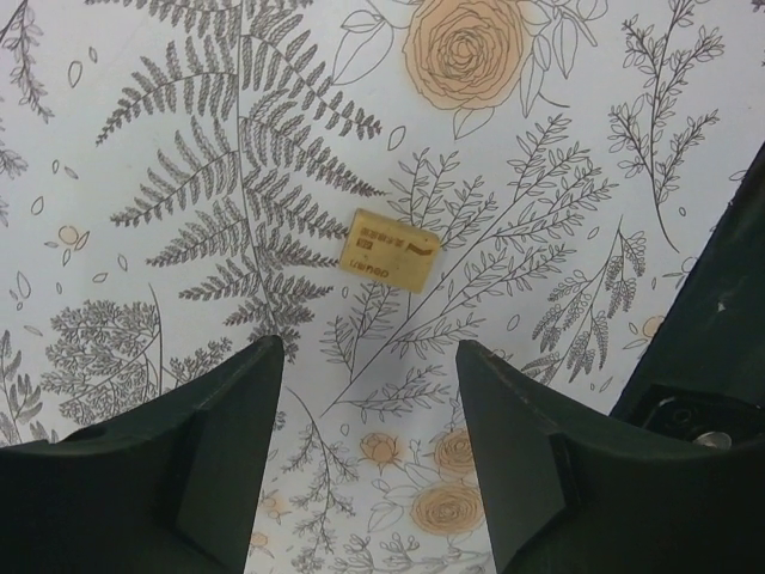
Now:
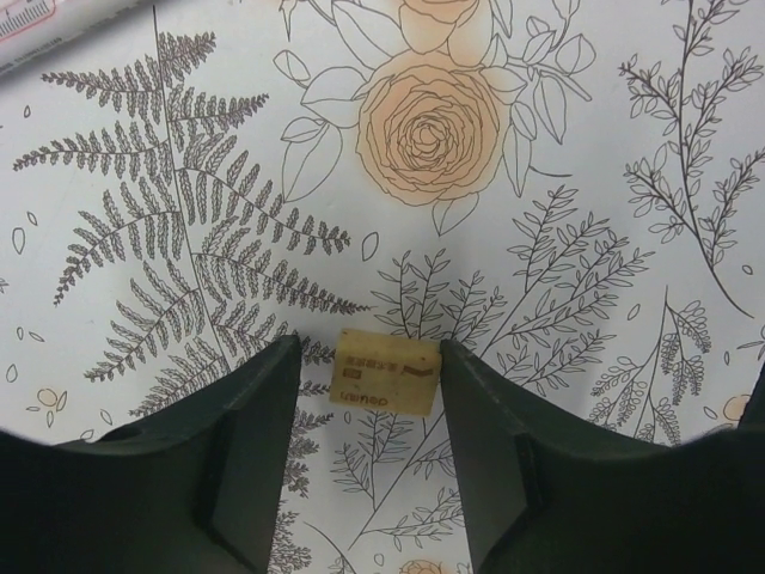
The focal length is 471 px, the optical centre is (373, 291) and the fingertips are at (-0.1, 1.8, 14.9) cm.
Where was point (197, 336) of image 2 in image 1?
[227, 196]
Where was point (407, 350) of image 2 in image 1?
[412, 232]
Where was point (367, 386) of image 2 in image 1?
[374, 258]
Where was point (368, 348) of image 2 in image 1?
[381, 224]
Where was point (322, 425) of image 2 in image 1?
[321, 296]
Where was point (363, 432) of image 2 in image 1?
[356, 307]
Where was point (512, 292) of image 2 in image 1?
[503, 199]
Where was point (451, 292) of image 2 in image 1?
[455, 191]
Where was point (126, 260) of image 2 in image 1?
[176, 111]
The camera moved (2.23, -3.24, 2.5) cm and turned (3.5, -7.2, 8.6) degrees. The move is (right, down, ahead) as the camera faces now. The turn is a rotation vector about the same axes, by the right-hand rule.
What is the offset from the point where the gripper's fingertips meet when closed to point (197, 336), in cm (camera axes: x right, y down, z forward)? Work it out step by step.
Same point in image 1: (227, 196)
Lens distortion: small
Corrected for the turn = (227, 196) rotated by (-3.5, 7.2, -8.6) degrees = (281, 246)
Parallax in y = 246 - 336 = -90 px
Pixels from centre = 246 - 291 = -45 px
Depth = (focal length × move down - pixels from centre × move ahead) / parallax = (471 × (-3.24) - (-45) × 2.5) / (-90) = (-1526.04 - (-112.5)) / (-90) = -1413.54 / (-90) = 15.7 cm
Right of the camera = (x - centre x) × depth / focal length = (197 - 373) × 15.7 / 471 = -5.9 cm
Down from the camera = (y - centre y) × depth / focal length = (336 - 291) × 15.7 / 471 = 1.5 cm
From the fingertips = (right, down, depth) - fingertips = (-5.9, 1.5, 15.7) - (-0.1, 1.8, 14.9) = (-5.8, -0.3, 0.8) cm
Between the fingers? no
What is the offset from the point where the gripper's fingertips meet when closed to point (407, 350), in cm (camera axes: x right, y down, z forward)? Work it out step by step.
Same point in image 1: (412, 232)
Lens distortion: small
Corrected for the turn = (412, 232) rotated by (-3.5, 7.2, -8.6) degrees = (465, 251)
Parallax in y = 251 - 350 = -99 px
Pixels from centre = 251 - 291 = -40 px
Depth = (focal length × move down - pixels from centre × move ahead) / parallax = (471 × (-3.24) - (-40) × 2.5) / (-99) = (-1526.04 - (-100)) / (-99) = -1426.04 / (-99) = 14.4 cm
Right of the camera = (x - centre x) × depth / focal length = (407 - 373) × 14.4 / 471 = 1.0 cm
Down from the camera = (y - centre y) × depth / focal length = (350 - 291) × 14.4 / 471 = 1.8 cm
From the fingertips = (right, down, depth) - fingertips = (1.0, 1.8, 14.4) - (-0.1, 1.8, 14.9) = (1.1, 0.0, -0.5) cm
Between the fingers? yes
